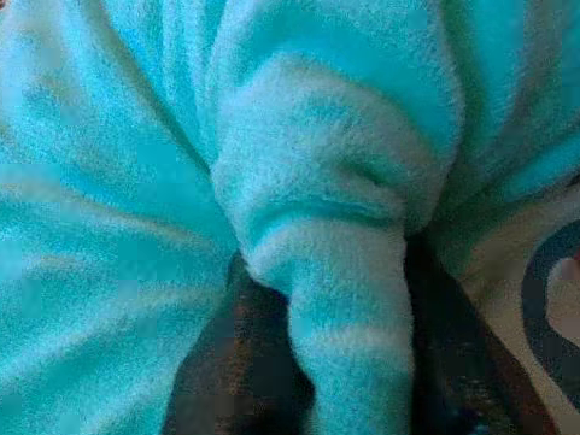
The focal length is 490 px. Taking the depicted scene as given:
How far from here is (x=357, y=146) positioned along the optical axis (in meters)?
0.06

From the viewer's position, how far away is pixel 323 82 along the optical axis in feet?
0.22

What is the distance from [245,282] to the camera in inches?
2.63

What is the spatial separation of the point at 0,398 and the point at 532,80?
0.11 m

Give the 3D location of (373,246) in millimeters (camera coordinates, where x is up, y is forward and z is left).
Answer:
(-4, 62, -10)

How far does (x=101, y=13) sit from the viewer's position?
0.362 ft

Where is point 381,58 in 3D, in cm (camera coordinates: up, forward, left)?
(2.1, 6.6, -1.2)

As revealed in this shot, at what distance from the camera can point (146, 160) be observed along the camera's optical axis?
101mm

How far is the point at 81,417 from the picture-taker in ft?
0.30

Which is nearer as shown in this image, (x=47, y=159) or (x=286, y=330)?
(x=286, y=330)

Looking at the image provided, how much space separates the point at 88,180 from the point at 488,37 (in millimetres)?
80

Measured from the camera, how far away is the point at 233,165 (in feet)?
0.23

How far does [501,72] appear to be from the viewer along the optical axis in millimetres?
69

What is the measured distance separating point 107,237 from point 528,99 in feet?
0.26

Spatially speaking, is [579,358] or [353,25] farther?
[579,358]

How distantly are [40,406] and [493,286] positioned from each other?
95mm

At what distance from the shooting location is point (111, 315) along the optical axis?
0.310ft

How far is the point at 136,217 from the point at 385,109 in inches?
2.33

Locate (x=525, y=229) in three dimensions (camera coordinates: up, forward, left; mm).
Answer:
(-3, 106, -50)

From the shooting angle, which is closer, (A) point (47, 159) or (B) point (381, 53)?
(B) point (381, 53)
